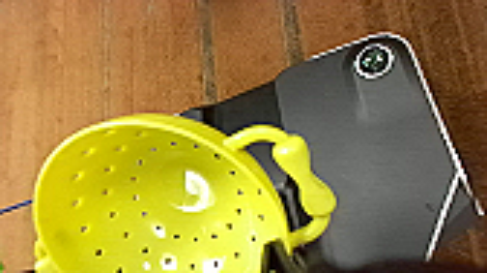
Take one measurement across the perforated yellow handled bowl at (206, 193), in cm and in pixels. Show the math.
Actual size ≈ 15.8 cm
Endpoints: (36, 193), (331, 193)
Size in the image = 331 - 36 = 295 px
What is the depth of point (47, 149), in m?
1.384
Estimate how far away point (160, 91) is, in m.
1.051
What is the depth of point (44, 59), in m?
1.516
